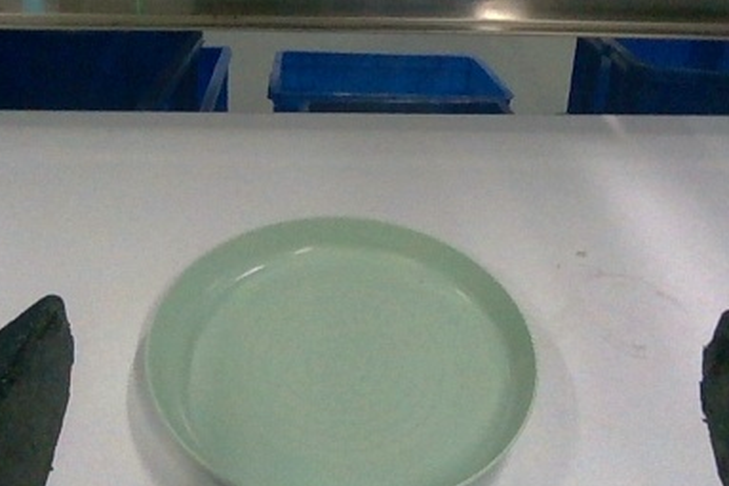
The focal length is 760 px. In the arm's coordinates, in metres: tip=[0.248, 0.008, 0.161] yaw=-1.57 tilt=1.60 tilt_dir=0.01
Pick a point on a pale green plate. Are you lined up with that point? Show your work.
Pale green plate: at (345, 355)
Where the gripper would land if lowered vertically: below the picture
Error right in the picture: about 0.006 m
Error up in the picture: about 0.206 m
Picture right, in the arm's axes = (cos(yaw), sin(yaw)) = (cos(-1.57), sin(-1.57)) = (0.001, -1.000)
Picture up, in the arm's axes = (-sin(yaw), cos(yaw)) = (1.000, 0.001)
Move = error right * picture right + error up * picture up = 0.006 * (0.001, -1.000) + 0.206 * (1.000, 0.001) = (0.206, -0.006) m
New position = tip + move = (0.248, 0.008) + (0.206, -0.006) = (0.454, 0.002) m
Distance to move = sqrt(0.206^2 + (-0.006)^2) = 0.206 m
Lined up (within 0.02 m)? 0.206 >= 0.02, so no
